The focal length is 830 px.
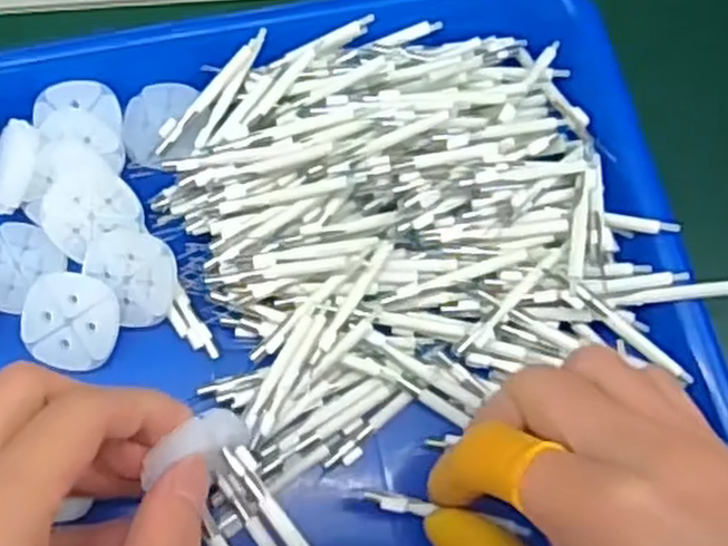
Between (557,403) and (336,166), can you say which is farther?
(336,166)

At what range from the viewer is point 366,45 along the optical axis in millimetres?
343

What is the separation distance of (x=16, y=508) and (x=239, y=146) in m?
0.167

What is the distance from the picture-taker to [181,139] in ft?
1.054

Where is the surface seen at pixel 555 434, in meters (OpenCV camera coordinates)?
(0.053, 0.046, 0.250)

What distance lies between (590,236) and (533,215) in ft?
0.074

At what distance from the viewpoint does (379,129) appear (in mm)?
313

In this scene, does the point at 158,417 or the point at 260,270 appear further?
the point at 260,270

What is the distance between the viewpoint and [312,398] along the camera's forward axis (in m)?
0.302

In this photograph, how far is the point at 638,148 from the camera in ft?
1.111

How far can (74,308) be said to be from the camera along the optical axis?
28.9cm

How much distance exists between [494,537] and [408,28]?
20.1 cm

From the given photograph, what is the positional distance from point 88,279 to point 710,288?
221 mm

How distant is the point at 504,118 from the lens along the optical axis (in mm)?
331

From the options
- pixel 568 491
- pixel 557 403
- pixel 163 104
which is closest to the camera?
pixel 568 491

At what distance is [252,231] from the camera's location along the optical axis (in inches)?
12.16

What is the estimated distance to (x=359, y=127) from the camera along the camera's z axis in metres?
0.314

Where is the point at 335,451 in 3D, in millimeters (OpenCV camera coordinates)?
(-11, 65, 304)

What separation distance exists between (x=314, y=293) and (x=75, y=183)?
0.325ft

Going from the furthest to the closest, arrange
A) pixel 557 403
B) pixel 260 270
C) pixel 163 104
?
pixel 163 104 > pixel 260 270 > pixel 557 403

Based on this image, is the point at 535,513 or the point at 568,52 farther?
the point at 568,52

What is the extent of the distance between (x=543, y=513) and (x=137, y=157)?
0.656 ft

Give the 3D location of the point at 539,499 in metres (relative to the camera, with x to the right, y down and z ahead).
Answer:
(0.044, 0.059, 0.226)
